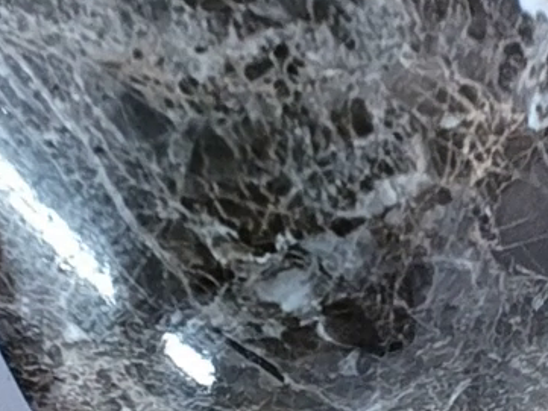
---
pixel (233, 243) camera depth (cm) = 11
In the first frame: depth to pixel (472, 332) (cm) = 12
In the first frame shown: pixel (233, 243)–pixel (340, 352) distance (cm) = 4
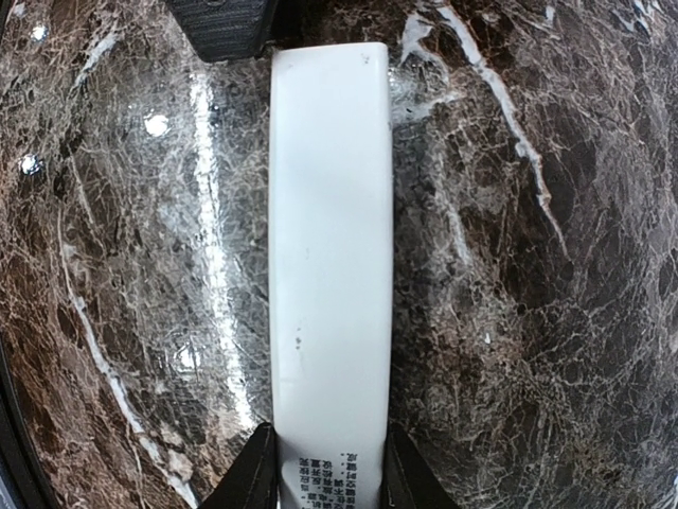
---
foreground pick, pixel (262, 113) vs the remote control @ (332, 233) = remote control @ (332, 233)
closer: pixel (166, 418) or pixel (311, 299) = pixel (311, 299)
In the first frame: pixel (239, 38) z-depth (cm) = 10
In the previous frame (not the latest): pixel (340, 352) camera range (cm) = 12
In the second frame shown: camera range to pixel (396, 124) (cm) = 10
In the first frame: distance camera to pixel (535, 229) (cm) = 11
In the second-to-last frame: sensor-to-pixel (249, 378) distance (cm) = 12
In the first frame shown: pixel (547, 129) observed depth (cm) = 10
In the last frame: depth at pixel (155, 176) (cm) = 11
